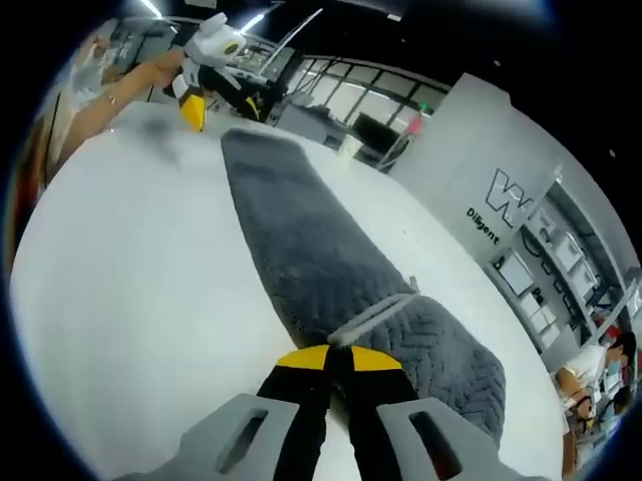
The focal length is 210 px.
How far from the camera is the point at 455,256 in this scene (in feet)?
2.00

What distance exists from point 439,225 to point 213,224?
86.7 cm

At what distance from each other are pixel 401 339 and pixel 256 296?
11.3 cm

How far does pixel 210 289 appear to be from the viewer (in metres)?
0.12

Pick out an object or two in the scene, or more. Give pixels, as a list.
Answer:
- bare forearm [120,86]

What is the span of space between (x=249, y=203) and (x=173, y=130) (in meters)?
0.25

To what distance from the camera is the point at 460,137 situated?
2.01 metres

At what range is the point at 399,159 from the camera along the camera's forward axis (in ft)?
8.34

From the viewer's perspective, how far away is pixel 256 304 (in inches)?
5.42

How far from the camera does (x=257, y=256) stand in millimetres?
168

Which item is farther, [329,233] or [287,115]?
[287,115]

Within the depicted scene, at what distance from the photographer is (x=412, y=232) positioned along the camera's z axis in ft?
1.58

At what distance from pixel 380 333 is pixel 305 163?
317 mm

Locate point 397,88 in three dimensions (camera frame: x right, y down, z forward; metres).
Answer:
(1.225, -3.077, 3.035)

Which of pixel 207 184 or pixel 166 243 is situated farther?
pixel 207 184

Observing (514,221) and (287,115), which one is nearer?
(514,221)

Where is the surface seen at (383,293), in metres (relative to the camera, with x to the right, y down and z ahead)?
(0.048, 0.041, 0.197)

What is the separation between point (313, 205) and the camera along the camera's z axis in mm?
261
